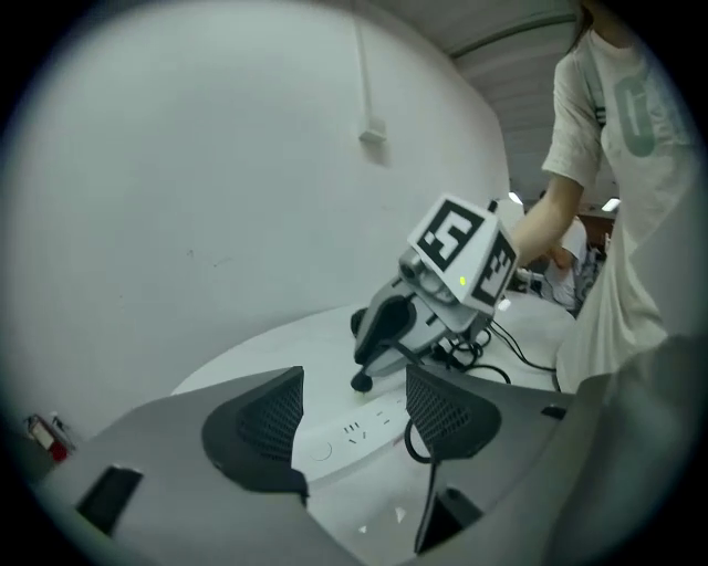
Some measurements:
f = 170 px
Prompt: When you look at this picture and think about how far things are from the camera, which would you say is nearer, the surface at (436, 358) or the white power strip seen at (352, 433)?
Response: The white power strip seen at (352, 433)

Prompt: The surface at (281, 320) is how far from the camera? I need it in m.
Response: Approx. 0.440 metres

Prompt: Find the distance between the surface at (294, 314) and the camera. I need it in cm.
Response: Approx. 45.5 centimetres

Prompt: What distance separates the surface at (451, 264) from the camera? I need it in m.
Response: Approx. 0.116 metres

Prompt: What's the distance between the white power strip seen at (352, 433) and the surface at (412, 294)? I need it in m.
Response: Approx. 0.158 metres

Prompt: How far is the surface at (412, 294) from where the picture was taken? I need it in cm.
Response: Approx. 17.6 centimetres

